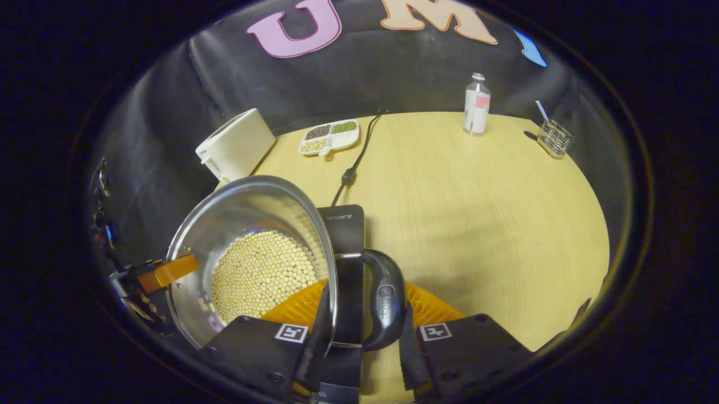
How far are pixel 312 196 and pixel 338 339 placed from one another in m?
0.263

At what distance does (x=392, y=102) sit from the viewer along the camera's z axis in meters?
0.453

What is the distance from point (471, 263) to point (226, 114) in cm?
87.9

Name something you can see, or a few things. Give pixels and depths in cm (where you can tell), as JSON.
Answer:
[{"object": "bottle", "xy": [476, 105], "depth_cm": 27.4}, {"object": "table", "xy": [477, 202], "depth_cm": 24.7}, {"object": "cord", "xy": [359, 154]}, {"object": "induction cooktop", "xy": [344, 221], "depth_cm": 21.4}, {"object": "small rack", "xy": [553, 137]}]

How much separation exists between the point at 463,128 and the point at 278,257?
517mm

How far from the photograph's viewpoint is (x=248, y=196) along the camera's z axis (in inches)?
7.47

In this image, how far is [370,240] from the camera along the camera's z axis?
24.7 cm

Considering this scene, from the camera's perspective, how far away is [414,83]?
381 millimetres

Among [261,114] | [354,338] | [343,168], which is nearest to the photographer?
[354,338]

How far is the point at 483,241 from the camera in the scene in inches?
8.14

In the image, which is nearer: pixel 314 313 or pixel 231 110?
pixel 314 313

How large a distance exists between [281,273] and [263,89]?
24.33 inches

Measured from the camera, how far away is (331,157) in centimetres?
38.1

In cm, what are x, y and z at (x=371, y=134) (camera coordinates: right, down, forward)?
(2.6, -21.1, 41.9)

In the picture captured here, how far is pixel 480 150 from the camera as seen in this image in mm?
318

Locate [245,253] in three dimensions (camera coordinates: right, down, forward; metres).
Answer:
(-0.159, 0.072, 0.201)

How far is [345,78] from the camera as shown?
386 mm

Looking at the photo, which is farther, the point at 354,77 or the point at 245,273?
the point at 354,77
